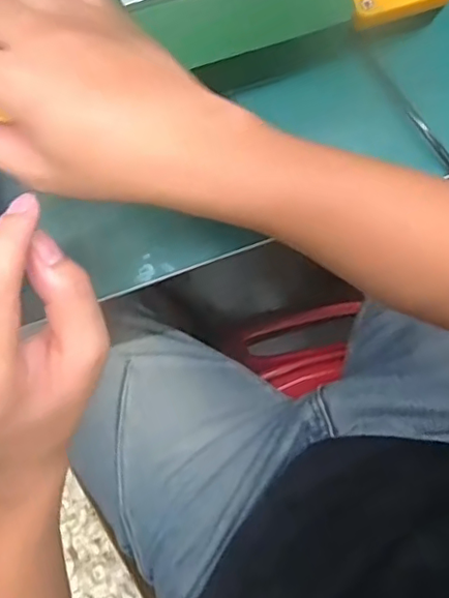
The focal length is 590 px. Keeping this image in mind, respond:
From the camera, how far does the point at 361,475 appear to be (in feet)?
1.580

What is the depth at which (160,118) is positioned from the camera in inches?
9.80

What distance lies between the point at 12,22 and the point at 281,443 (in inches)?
15.69

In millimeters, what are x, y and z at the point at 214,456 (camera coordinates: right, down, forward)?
(-7, 125, 538)

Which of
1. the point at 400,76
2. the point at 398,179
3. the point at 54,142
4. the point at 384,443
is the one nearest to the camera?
the point at 54,142

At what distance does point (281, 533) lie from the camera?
1.632 feet

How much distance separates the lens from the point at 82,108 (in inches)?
9.39

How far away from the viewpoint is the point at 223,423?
0.559 metres

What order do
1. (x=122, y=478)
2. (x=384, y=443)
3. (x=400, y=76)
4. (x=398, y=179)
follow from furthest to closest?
1. (x=122, y=478)
2. (x=384, y=443)
3. (x=400, y=76)
4. (x=398, y=179)

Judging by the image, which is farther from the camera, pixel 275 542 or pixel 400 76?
pixel 275 542

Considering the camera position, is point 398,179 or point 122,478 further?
point 122,478

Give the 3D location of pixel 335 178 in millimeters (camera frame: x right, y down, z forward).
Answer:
(53, -58, 277)

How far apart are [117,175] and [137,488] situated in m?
0.362

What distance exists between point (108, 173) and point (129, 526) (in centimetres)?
38.9

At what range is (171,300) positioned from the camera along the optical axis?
1.078m

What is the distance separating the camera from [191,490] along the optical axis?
0.531m

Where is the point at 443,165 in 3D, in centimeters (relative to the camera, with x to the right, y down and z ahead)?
(14.1, -8.6, 36.8)

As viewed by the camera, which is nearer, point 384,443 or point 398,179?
point 398,179

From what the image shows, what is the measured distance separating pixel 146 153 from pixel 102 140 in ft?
0.064

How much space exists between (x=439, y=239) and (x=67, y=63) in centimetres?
18.9

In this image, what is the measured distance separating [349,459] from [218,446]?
110 mm

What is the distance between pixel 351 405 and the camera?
0.521 meters

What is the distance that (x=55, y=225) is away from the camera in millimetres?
361
